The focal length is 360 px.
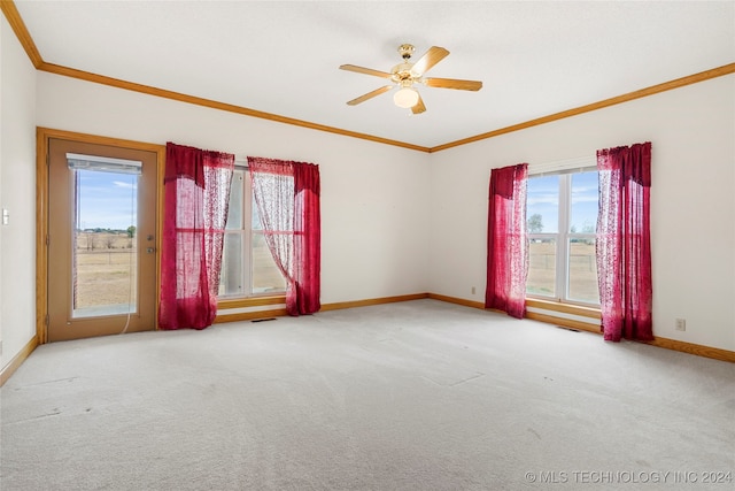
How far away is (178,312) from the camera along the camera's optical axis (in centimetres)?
415

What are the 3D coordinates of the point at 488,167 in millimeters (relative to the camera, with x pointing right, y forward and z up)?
(1838, 5500, 1185)

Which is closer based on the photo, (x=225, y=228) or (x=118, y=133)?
(x=118, y=133)

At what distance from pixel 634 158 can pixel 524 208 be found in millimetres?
1365

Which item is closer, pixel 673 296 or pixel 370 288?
pixel 673 296

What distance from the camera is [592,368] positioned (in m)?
3.11

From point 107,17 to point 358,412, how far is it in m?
3.36

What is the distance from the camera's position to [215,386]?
263cm

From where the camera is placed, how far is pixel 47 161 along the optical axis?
352 cm

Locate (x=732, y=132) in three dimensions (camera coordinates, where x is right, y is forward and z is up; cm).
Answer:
(331, 329, 102)

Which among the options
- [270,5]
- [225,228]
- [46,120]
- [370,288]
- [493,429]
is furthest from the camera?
[370,288]

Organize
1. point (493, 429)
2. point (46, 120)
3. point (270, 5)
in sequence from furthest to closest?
point (46, 120) → point (270, 5) → point (493, 429)

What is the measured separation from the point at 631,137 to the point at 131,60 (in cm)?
512

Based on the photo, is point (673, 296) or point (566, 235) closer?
point (673, 296)

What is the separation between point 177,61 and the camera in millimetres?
3344

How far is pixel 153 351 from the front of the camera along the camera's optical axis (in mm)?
3385

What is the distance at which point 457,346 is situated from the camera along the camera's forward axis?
3.67m

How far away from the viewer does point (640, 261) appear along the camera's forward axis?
382 cm

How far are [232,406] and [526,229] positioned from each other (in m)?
4.21

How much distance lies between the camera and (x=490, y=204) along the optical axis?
5.33 m

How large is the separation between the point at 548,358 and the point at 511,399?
44.0 inches

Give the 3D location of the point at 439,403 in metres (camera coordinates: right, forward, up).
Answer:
(0.48, 2.43, -1.05)

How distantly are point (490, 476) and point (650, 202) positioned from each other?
11.6 ft
